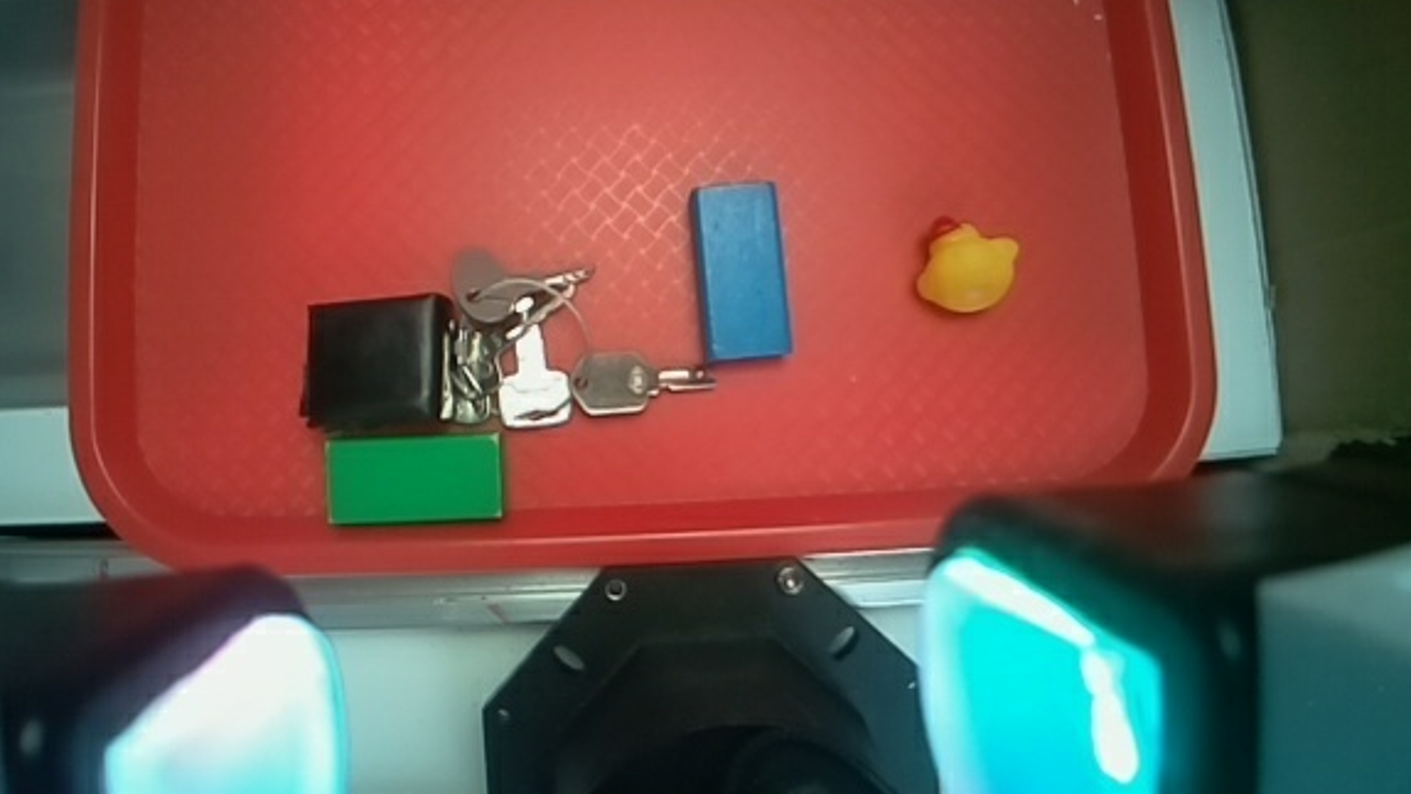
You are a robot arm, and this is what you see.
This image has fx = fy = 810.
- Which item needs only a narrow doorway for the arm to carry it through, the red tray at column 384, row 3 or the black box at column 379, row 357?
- the black box
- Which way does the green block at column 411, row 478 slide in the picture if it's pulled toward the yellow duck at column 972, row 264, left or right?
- right
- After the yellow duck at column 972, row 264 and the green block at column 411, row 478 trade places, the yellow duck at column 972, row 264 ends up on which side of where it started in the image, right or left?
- left
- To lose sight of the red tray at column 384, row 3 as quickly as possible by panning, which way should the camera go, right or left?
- right
